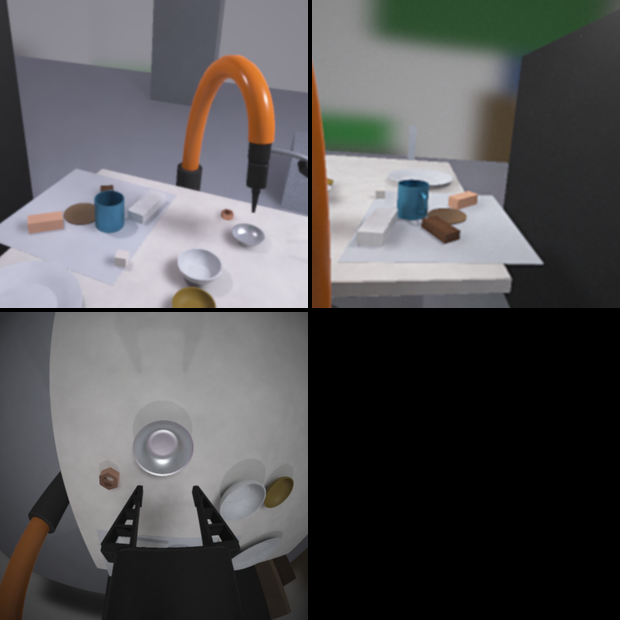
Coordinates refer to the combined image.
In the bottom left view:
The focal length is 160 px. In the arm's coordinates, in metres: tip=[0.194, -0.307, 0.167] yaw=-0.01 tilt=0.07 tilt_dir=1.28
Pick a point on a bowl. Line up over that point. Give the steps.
Bowl: pixel (163, 448)
Spot straight below the gripper: (162, 444)
Error right in the image ~ 0.000 m
Error up in the image ~ -0.006 m
Image right, in the arm's axes = (cos(yaw), sin(yaw)) = (cos(-0.01), sin(-0.01)) = (1.000, -0.010)
Image up, in the arm's axes = (-sin(yaw), cos(yaw)) = (0.010, 1.000)
Move = error right * image right + error up * image up = 0.000 * (1.000, -0.010) + (-0.006) * (0.010, 1.000) = (0.000, -0.006) m
Target = tip + move = (0.194, -0.307) + (0.000, -0.006) = (0.194, -0.313) m
Length of the move = sqrt(0.000**2 + (-0.006)**2) = 0.006 m
Lined up before moving (within 0.02 m)? 0.006 < 0.02, so yes
